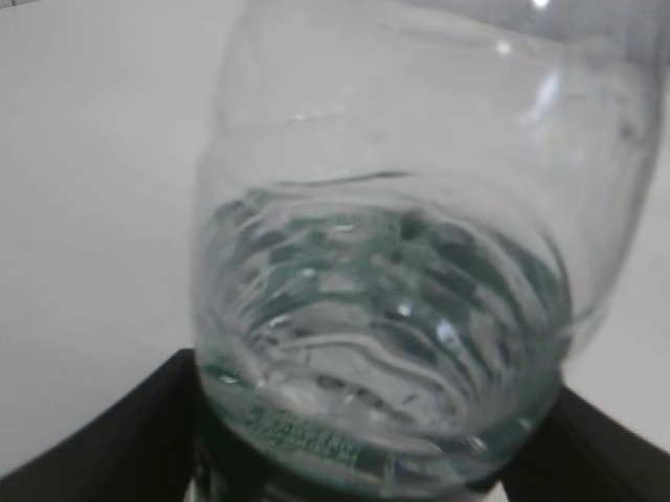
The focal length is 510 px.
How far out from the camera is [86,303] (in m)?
0.182

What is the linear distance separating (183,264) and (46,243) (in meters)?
0.053

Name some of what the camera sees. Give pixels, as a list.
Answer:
- bottle (387, 272)

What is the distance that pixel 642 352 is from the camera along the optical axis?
0.693 ft

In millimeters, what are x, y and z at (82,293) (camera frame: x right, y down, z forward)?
(-90, 21, 185)

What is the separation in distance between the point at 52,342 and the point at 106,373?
0.073 ft

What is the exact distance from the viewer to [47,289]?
0.184 metres

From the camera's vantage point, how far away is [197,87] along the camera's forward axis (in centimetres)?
32.5

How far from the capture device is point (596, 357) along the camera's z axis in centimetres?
20.5

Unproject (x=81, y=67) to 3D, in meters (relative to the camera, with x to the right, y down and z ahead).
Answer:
(-0.156, -0.102, 0.319)

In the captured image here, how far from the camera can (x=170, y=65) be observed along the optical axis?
0.342 m

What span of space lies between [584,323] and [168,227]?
0.184 metres

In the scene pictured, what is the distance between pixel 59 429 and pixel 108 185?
0.394 ft

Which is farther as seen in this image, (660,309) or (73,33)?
(73,33)

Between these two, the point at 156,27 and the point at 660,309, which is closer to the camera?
the point at 660,309

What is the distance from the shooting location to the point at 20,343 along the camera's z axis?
0.543 ft

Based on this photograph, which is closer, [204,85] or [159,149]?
[159,149]

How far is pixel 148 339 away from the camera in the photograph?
6.86 inches
